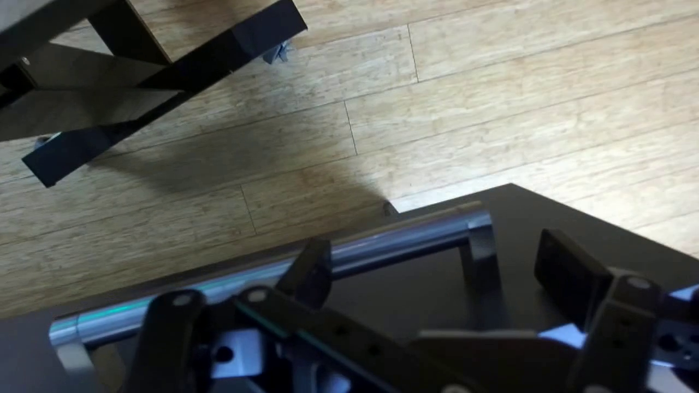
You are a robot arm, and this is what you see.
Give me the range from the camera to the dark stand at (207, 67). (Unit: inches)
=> I'd say 28.7 in.
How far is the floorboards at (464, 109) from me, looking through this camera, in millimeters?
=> Around 1024 mm.
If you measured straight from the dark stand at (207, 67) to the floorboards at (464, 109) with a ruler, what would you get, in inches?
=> That's roughly 24.6 in.
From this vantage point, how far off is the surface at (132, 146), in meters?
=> Around 0.945 m.
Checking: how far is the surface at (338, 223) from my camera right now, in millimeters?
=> The surface at (338, 223) sits about 1058 mm away.
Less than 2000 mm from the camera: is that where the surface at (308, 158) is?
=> Yes.
